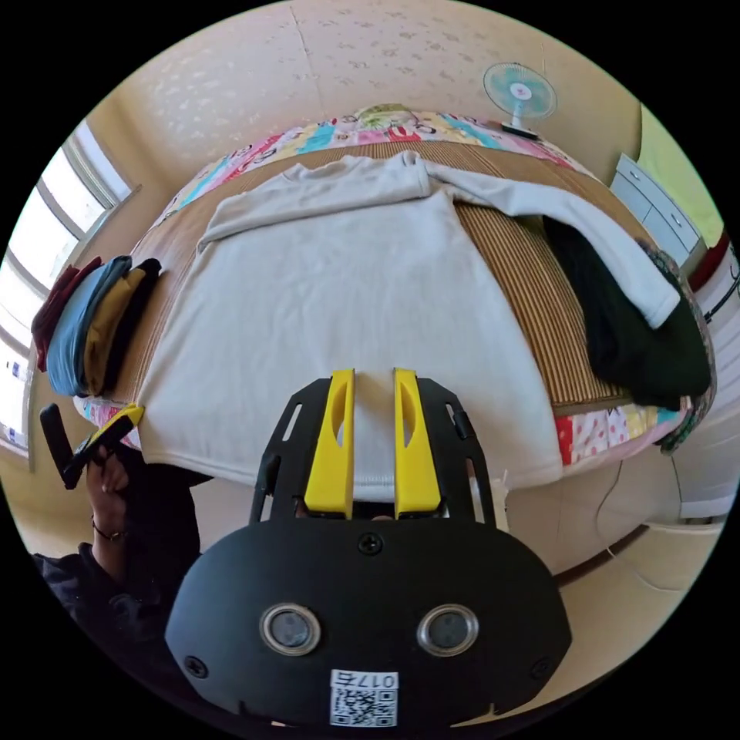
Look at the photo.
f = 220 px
the spot at pixel 200,220 range from camera ... 41.3 cm
closest between the spot at pixel 403,493 and the spot at pixel 506,266 ... the spot at pixel 403,493
depth to the spot at pixel 303,536 ... 4.5 cm
proximity winner the spot at pixel 506,257 vs the spot at pixel 563,356 ... the spot at pixel 563,356
measured depth of the spot at pixel 445,465 ... 7.0 cm
measured distance the spot at pixel 303,536 to the spot at pixel 506,266 ... 33.1 cm
